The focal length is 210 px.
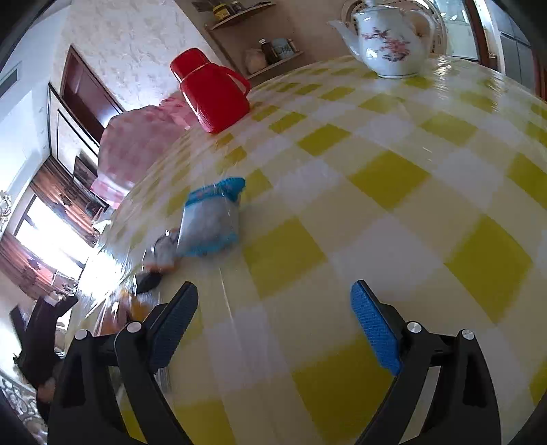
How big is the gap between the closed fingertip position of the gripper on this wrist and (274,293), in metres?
0.018

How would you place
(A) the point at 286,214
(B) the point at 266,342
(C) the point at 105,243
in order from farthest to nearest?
(C) the point at 105,243 → (A) the point at 286,214 → (B) the point at 266,342

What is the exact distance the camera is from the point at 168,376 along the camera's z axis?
134mm

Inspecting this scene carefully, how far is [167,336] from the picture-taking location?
0.242ft

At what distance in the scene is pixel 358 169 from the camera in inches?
6.96

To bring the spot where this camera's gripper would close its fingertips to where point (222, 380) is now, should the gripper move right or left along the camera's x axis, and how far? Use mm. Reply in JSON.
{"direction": "left", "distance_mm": 38}

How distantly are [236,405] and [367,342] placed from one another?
0.094 meters

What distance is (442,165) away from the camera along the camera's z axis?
131mm

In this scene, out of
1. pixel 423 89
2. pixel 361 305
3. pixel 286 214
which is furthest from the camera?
pixel 423 89

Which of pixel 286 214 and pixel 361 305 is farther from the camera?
pixel 286 214

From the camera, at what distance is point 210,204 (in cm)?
19.2

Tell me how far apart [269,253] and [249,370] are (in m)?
0.092

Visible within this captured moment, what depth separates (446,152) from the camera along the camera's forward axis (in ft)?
0.443

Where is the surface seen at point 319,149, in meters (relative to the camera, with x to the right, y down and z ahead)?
(0.051, -0.090, 0.226)

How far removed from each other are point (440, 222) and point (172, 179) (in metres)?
0.484

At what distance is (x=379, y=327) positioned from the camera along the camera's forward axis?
0.246 ft

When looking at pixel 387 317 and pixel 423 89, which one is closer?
pixel 387 317

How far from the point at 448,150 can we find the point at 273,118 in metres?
0.305

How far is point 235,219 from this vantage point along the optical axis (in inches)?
7.56

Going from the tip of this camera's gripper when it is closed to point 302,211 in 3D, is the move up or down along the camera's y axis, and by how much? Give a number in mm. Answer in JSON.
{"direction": "up", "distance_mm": 50}

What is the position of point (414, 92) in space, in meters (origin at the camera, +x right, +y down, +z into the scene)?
(0.208, -0.202, 0.213)

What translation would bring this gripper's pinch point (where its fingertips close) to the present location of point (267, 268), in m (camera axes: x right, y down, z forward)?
(-0.007, -0.005, 0.031)

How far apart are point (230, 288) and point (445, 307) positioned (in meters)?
0.156

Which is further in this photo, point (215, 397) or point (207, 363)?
point (207, 363)

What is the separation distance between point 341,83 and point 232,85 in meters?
0.258

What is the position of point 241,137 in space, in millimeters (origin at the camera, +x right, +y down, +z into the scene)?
(-63, -169, 368)

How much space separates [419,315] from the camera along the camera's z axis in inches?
3.47
